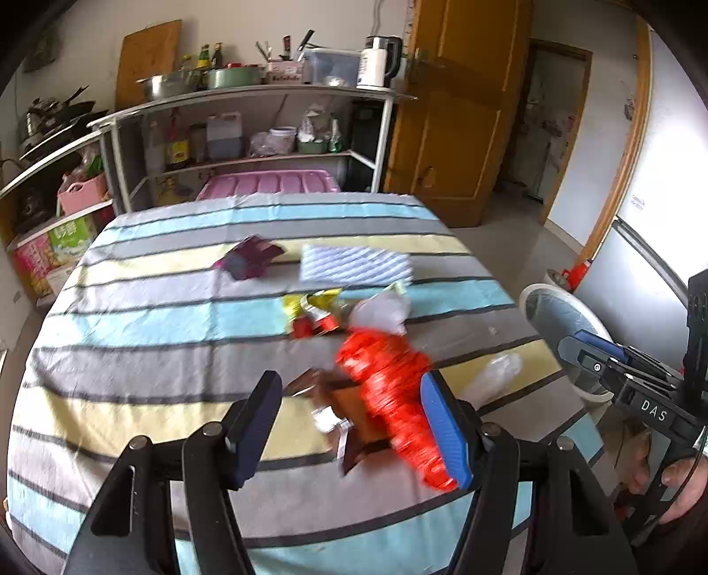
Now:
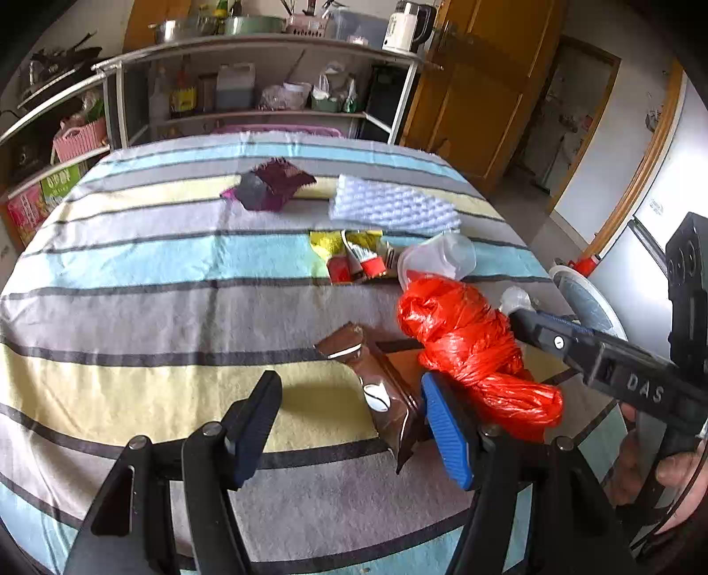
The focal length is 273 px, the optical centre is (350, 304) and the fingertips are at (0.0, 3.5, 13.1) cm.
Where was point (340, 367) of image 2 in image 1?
[301, 401]
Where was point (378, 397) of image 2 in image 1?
[323, 423]
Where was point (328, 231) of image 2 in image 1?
[297, 293]
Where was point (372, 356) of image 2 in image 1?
[324, 392]
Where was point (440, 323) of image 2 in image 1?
[366, 367]
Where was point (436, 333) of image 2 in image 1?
[364, 375]
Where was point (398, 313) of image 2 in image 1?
[337, 361]
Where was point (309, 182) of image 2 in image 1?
[280, 253]
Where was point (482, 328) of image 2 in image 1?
[397, 370]
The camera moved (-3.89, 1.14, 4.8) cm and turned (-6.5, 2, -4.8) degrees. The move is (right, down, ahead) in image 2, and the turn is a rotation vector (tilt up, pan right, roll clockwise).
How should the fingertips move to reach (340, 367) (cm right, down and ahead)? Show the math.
In image 1: (301, 401)
Lens distortion: small
Corrected for the turn = (301, 401) rotated by (6.5, -2, 4.8) degrees = (286, 363)
Parallax in x = 286 - 340 = -54 px
Pixels from centre = 286 - 350 = -64 px
Depth = (focal length * move right - pixels from centre * move ahead) / parallax = (273 * (-3.89) - (-64) * 4.8) / (-54) = (-1061.97 - (-307.2)) / (-54) = -754.77 / (-54) = 14.0 cm
Right of the camera = (x - centre x) * depth / focal length = (340 - 350) * 14.0 / 273 = -0.5 cm
Down from the camera = (y - centre y) * depth / focal length = (367 - 304) * 14.0 / 273 = 3.2 cm
From the fingertips = (right, down, depth) - fingertips = (-0.5, 3.2, 14.0) - (0.0, 3.5, 13.1) = (-0.5, -0.3, 0.9) cm
Between the fingers? maybe
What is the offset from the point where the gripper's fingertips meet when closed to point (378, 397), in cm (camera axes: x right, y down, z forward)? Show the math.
In image 1: (323, 423)
Lens distortion: small
Corrected for the turn = (323, 423) rotated by (6.5, -2, 4.8) degrees = (306, 385)
Parallax in x = 306 - 378 = -72 px
Pixels from centre = 306 - 350 = -44 px
Depth = (focal length * move right - pixels from centre * move ahead) / parallax = (273 * (-3.89) - (-44) * 4.8) / (-72) = (-1061.97 - (-211.2)) / (-72) = -850.77 / (-72) = 11.8 cm
Right of the camera ~ 1.3 cm
Down from the camera ~ 4.2 cm
From the fingertips = (right, down, depth) - fingertips = (1.3, 4.2, 11.8) - (0.0, 3.5, 13.1) = (1.3, 0.7, -1.3) cm
Between the fingers? yes
